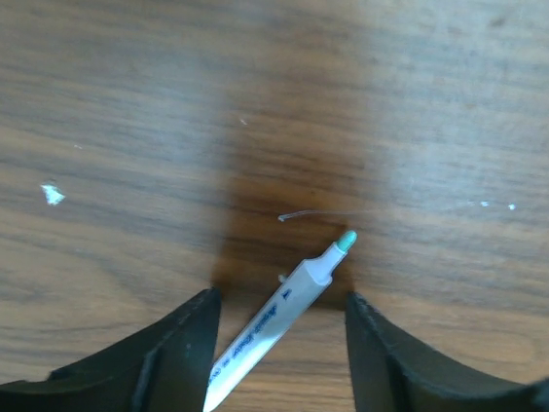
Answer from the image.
How far to the side of the end effector does the white pen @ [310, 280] lie (inches)?
Answer:
right: 0.4 inches
